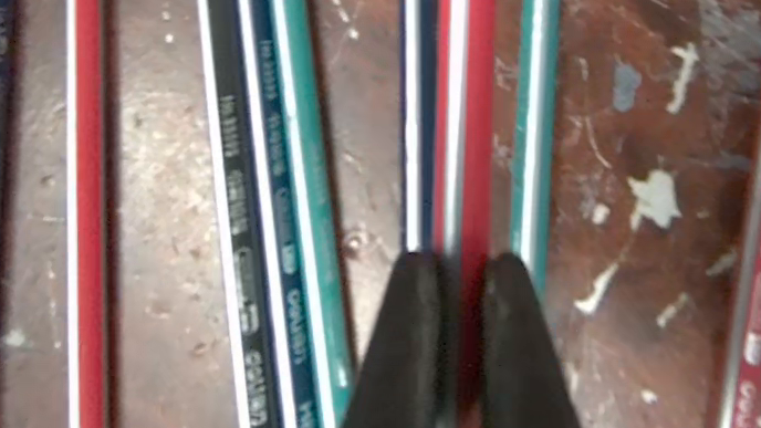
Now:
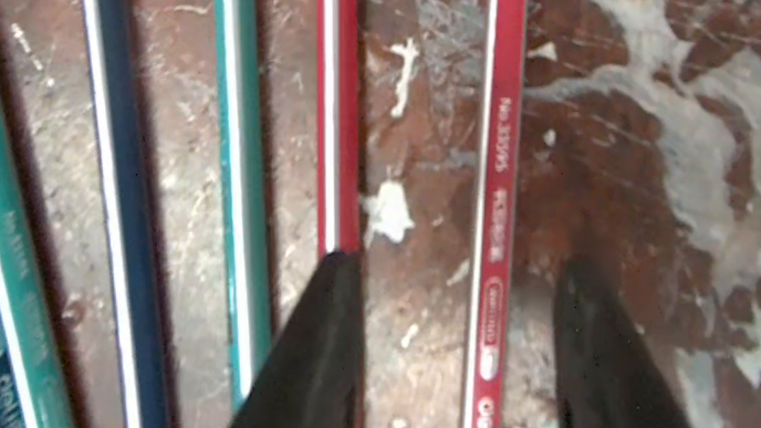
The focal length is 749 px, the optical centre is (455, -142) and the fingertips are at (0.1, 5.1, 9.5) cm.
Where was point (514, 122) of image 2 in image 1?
out of view
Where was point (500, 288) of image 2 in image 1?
out of view
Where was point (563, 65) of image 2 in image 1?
out of view
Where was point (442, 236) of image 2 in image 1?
[705, 228]
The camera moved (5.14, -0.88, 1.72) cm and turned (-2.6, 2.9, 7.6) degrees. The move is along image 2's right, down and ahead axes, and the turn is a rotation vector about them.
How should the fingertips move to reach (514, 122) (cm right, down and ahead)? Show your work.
In image 1: out of view, so can't triangulate
Depth: about 12.9 cm
Right of the camera: about 1.0 cm
Down from the camera: about 4.2 cm
Offset = (right, down, depth) - fingertips = (1.0, 4.2, 12.9) - (0.1, 5.1, 9.5) = (0.9, -0.9, 3.4) cm
Is that point where the fingertips would close? no
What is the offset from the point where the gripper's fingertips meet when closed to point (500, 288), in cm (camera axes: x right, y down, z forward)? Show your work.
In image 1: out of view, so can't triangulate
Depth: about 12.9 cm
Right of the camera: about 0.8 cm
Down from the camera: about 6.9 cm
Offset = (right, down, depth) - fingertips = (0.8, 6.9, 12.9) - (0.1, 5.1, 9.5) = (0.7, 1.8, 3.4) cm
Is that point where the fingertips would close? no
